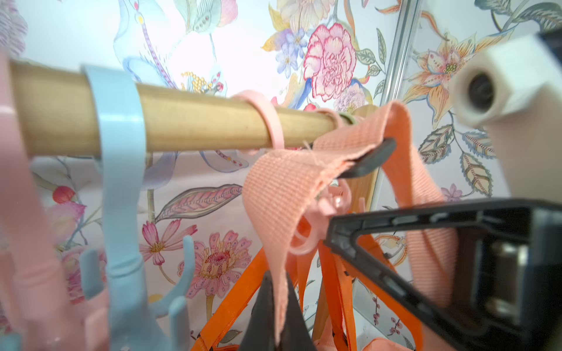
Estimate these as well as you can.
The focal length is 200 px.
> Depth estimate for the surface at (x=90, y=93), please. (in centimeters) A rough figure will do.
In this image, the depth of the surface at (x=90, y=93) is roughly 7 centimeters.
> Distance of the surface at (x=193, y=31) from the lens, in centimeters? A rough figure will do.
The camera sees the surface at (x=193, y=31) at a depth of 26 centimeters.
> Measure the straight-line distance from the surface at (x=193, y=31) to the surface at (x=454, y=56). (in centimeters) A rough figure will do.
The surface at (x=193, y=31) and the surface at (x=454, y=56) sit about 58 centimeters from each other.
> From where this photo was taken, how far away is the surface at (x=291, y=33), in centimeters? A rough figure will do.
The estimated depth of the surface at (x=291, y=33) from the camera is 35 centimeters.
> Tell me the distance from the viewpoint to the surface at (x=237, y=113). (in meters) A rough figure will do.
The camera sees the surface at (x=237, y=113) at a depth of 0.11 meters.
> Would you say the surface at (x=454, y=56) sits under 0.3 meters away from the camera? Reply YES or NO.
NO
